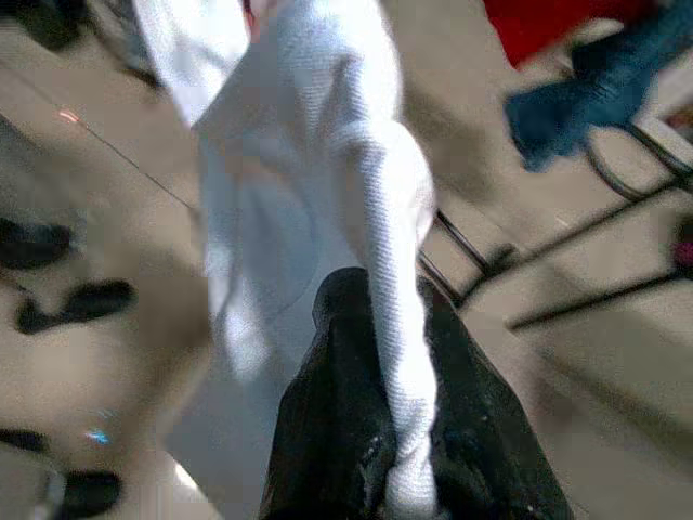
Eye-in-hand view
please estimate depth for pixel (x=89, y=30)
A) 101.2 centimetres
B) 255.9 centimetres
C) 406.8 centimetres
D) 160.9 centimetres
A
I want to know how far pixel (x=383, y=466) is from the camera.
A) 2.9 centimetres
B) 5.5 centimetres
B
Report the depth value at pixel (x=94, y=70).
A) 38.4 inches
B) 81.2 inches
A
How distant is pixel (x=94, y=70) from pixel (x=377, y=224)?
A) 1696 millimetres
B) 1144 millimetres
B
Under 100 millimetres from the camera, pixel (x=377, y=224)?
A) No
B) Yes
B
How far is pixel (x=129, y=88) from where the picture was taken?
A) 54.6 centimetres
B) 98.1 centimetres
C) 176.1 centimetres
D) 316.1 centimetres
B
